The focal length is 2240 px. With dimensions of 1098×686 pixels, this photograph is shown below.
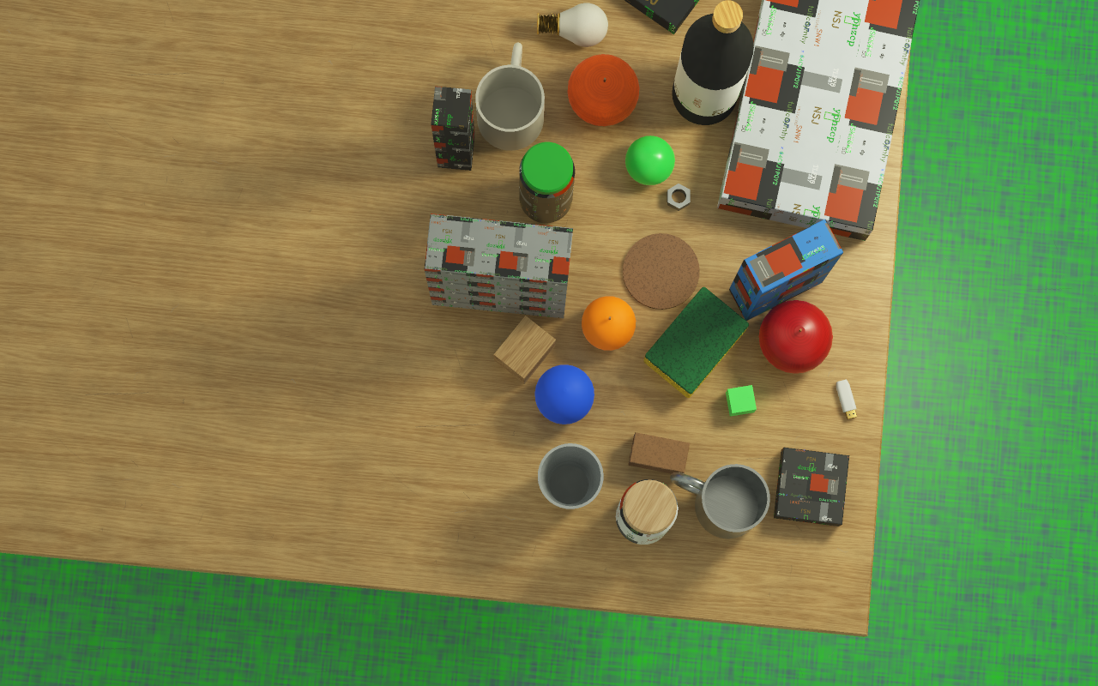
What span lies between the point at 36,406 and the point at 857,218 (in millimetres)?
950

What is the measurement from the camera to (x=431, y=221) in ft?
7.713

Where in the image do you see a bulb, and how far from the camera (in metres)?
[576,25], 2.558 metres

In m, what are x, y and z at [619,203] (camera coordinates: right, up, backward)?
(0.081, 0.160, -2.573)

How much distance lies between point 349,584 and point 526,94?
1.960 feet

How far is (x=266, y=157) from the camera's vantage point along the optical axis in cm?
257.7

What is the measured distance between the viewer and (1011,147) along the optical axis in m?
3.476

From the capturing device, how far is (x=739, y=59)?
2388 millimetres

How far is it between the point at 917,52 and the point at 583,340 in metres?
1.182

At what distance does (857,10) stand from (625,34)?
26.9cm

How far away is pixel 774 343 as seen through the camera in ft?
8.147

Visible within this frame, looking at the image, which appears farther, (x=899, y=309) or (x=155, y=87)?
(x=899, y=309)

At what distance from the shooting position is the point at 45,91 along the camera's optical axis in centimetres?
258.7

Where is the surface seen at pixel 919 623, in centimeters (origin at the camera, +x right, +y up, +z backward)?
(55.5, -42.2, -335.6)

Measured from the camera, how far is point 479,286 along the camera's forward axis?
2.409 metres

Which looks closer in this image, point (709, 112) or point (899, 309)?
point (709, 112)

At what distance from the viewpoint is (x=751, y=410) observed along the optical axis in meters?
2.509
